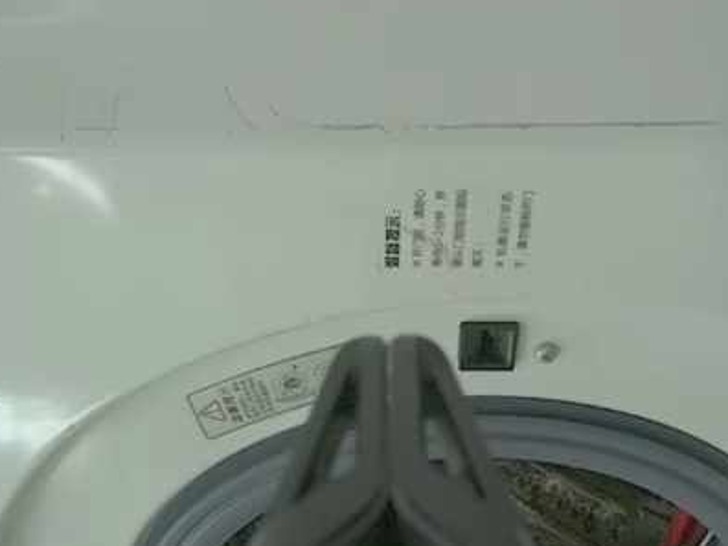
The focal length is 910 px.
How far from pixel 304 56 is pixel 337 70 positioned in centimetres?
1.8

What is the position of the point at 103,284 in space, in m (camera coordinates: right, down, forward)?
(-0.087, 0.004, 0.304)

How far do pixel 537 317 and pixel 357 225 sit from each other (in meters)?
0.085

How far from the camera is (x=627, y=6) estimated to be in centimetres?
35.2

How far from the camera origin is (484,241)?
291 mm

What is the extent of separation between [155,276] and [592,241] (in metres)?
0.143

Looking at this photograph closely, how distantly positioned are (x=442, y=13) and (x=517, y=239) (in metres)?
0.108

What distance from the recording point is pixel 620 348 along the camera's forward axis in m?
0.342

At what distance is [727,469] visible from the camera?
0.386 metres

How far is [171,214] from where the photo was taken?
287 mm

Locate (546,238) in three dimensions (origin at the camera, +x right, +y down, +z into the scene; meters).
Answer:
(0.058, -0.011, 0.290)

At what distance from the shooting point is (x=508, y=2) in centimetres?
35.9

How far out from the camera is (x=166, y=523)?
40.5 cm

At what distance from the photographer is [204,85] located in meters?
0.296

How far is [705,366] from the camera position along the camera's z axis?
34.8 cm

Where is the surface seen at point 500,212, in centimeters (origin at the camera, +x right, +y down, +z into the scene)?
(4.3, -1.9, 28.5)

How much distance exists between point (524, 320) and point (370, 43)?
115 mm
